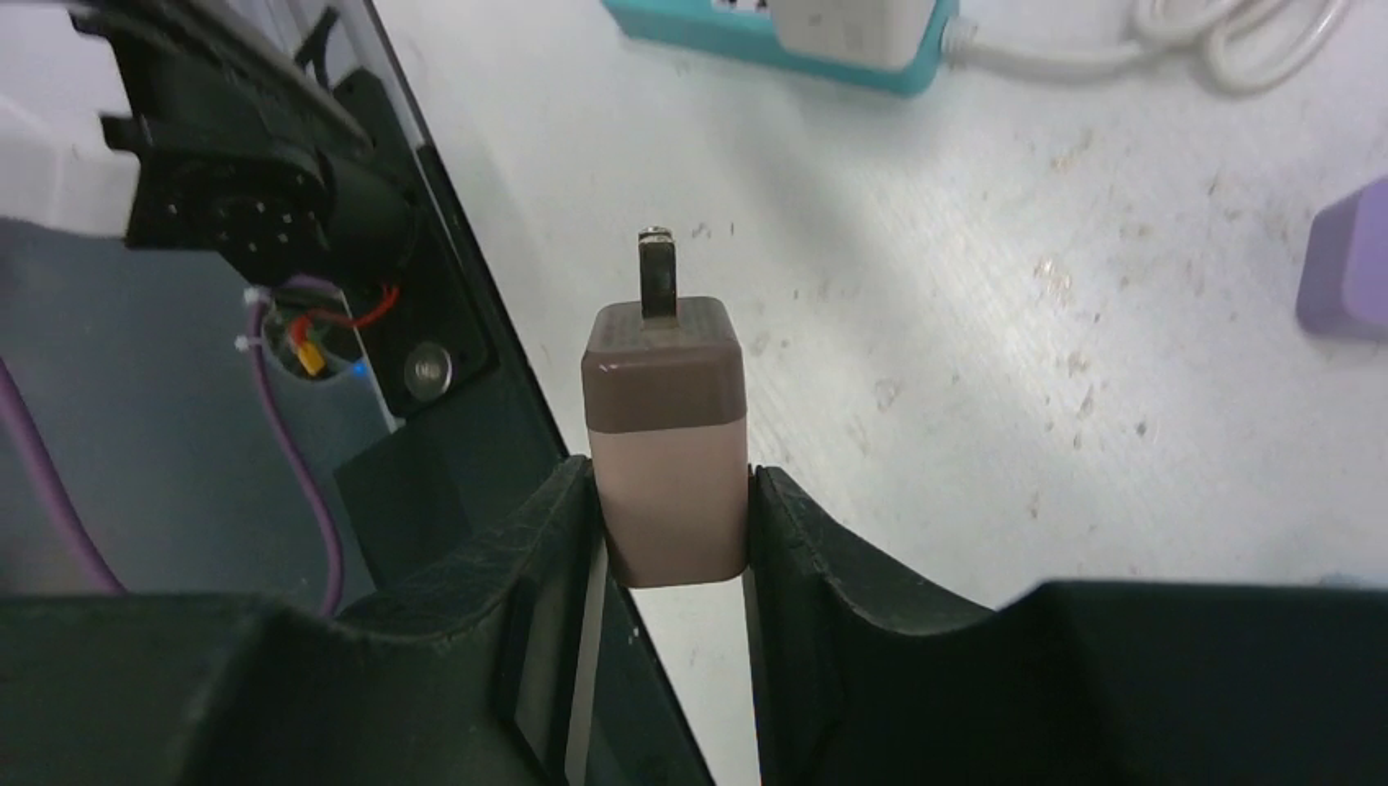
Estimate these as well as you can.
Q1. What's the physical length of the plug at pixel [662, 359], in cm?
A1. 6.3cm

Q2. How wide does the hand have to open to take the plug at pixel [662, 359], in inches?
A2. 1.0in

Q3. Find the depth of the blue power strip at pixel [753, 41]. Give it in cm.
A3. 31.1cm

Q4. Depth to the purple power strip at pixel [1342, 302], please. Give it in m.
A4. 0.225m

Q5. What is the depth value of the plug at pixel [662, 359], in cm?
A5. 11.3cm

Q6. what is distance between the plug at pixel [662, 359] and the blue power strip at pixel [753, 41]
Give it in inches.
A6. 9.9in

